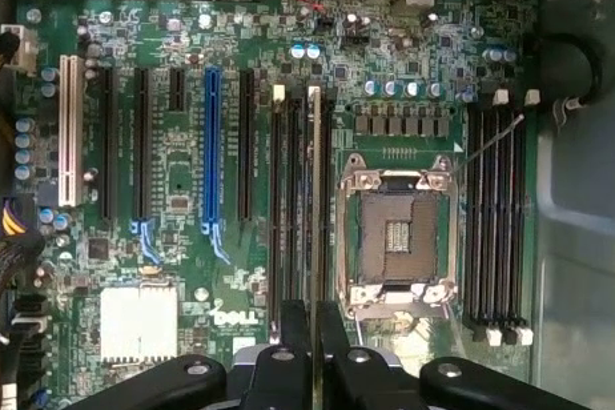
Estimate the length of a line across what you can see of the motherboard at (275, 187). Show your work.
Actual size ≈ 31.1 cm
Opposite edges: (31, 203), (534, 171)
Apparent size = √((534 - 31)² + (203 - 171)²) = 504 px
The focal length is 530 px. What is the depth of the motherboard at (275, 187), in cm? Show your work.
Depth = focal length × actual size / apparent size = 530 × 31.1 / 504 = 32.7 cm
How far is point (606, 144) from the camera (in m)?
0.278
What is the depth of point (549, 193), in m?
0.329
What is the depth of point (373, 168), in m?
0.326
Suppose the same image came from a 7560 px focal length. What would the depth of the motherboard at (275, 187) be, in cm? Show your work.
Depth = focal length × actual size / apparent size = 7560 × 31.1 / 504 = 466.5 cm
